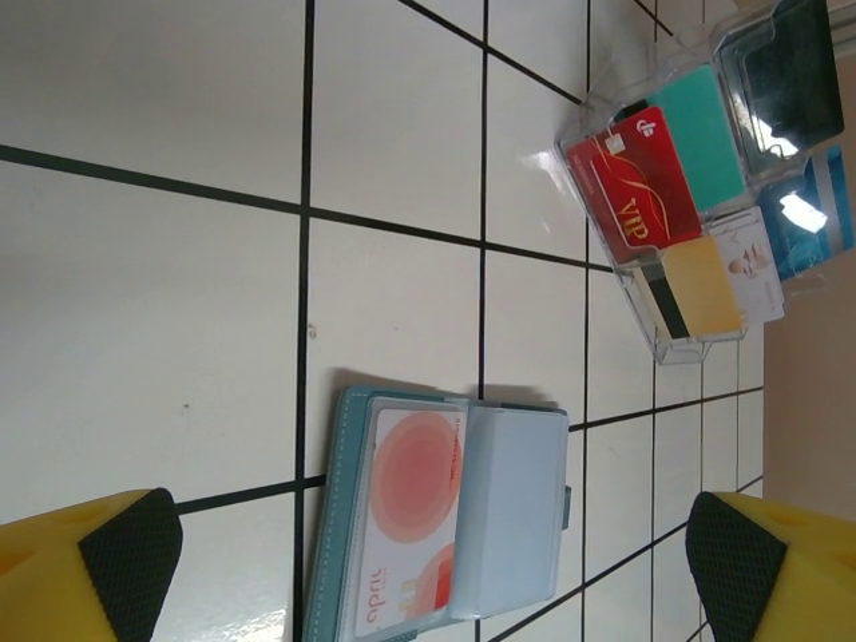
**Question:** Would the gripper be moving away from the yellow card near (702, 288) if it shifted to the right? Return a boolean.
**Answer:** False

**Question:** In a straight line, is the red card near (635, 187) within 100 millimeters of where the gripper's fingertips are? Return a boolean.
**Answer:** False

**Question:** Judging by the photo, is the pink-white card near (408, 502) more to the left or more to the right than the yellow card near (702, 288)?
**Answer:** left

**Question:** Imagine sliding the teal card near (702, 134) to where the red card near (635, 187) is: how far left/right, up/down and forward/back does it go, by the camera's axes? I need it in mm. Roughly is fine.
**Answer:** 34 left / 28 down / 13 forward

**Question:** From what you can see on screen, is the teal card near (702, 134) up or down from the yellow card near (702, 288)?
**Answer:** up

